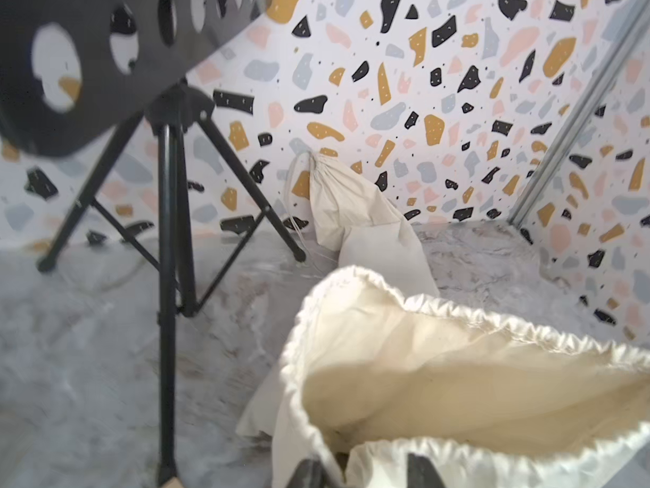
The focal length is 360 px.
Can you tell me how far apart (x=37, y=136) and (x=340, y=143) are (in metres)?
0.506

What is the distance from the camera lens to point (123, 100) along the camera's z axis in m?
0.162

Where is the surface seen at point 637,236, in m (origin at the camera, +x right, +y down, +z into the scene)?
(0.599, -0.013, 0.618)

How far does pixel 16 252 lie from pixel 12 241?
0.014 metres

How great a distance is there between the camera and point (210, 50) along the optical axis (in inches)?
9.95

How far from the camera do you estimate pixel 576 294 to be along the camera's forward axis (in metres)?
0.726

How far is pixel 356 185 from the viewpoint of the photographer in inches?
22.50

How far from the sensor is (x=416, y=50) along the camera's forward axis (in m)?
0.538

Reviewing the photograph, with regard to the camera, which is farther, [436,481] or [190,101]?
[190,101]

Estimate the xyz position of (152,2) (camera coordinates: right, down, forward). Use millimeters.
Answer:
(-73, -97, 174)

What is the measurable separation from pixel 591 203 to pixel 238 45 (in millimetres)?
714

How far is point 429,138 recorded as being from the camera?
0.642 metres

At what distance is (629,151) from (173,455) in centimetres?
85.3

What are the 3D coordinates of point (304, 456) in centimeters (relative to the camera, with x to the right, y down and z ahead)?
(-0.5, 4.9, 8.6)

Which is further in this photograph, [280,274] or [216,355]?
[280,274]

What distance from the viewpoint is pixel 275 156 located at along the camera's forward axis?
0.575 metres

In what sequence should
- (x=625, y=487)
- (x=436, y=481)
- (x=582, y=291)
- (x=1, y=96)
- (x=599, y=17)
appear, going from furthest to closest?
1. (x=582, y=291)
2. (x=599, y=17)
3. (x=625, y=487)
4. (x=1, y=96)
5. (x=436, y=481)

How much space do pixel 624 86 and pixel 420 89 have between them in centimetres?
42.3

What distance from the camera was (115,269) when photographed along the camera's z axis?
522 millimetres

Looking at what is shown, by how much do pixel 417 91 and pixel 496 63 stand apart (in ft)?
0.490

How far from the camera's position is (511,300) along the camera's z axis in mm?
624

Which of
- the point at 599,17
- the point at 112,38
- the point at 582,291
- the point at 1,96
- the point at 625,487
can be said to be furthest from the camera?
the point at 582,291
